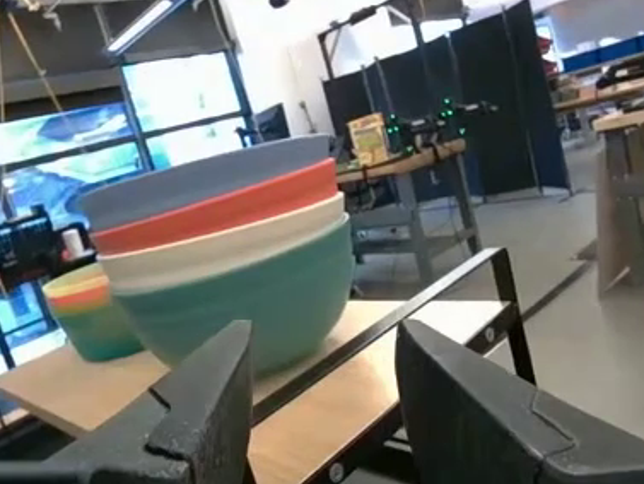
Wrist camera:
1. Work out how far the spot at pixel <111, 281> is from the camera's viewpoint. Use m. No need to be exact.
~0.3 m.
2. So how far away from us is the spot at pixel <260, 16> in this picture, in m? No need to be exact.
~4.9 m.
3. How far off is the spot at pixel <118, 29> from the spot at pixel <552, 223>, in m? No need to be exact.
~4.0 m.
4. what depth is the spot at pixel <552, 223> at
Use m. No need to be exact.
~4.3 m.
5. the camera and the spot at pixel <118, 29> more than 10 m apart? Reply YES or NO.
NO.
